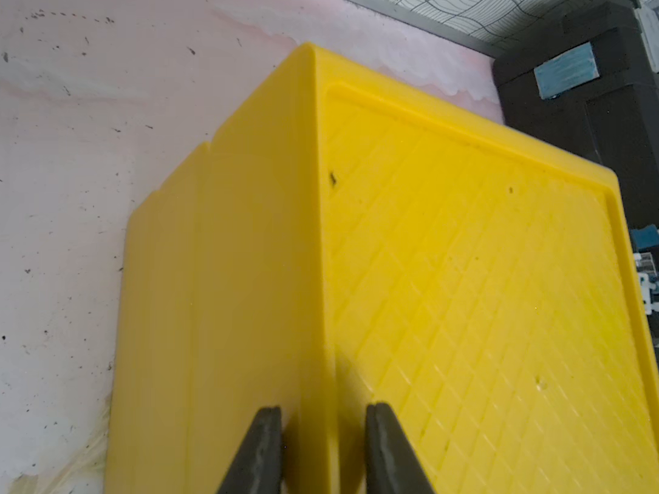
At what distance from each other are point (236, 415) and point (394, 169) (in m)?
0.08

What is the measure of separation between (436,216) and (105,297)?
0.23 m

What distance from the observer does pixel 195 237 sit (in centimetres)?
16.1

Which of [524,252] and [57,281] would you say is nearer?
[524,252]

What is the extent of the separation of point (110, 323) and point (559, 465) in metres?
0.25

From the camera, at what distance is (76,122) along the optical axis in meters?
0.27

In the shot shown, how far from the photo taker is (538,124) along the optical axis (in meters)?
0.58

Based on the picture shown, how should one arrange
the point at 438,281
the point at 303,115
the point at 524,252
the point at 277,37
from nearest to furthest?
1. the point at 303,115
2. the point at 438,281
3. the point at 524,252
4. the point at 277,37

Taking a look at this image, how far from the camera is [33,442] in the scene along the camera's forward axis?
0.24 meters

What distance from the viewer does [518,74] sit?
59.4 centimetres

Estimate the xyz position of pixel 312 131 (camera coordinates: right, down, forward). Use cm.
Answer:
(-0.5, -2.8, 10.3)

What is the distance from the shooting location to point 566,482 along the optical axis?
145mm

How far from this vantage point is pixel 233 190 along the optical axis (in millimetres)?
136

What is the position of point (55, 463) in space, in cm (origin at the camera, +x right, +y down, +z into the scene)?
(-15.4, 11.3, 24.0)

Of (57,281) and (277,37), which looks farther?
(277,37)

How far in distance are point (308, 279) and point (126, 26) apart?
11.70 inches

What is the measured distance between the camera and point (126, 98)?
0.943 ft

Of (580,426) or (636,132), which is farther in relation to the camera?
(636,132)

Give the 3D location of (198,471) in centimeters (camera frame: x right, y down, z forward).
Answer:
(-4.2, 6.6, 13.7)

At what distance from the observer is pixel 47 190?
0.25 meters

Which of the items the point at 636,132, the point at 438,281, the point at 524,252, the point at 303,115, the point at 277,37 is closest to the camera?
the point at 303,115

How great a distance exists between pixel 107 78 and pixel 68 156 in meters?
0.06

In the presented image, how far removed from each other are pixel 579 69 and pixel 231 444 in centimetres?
62.1
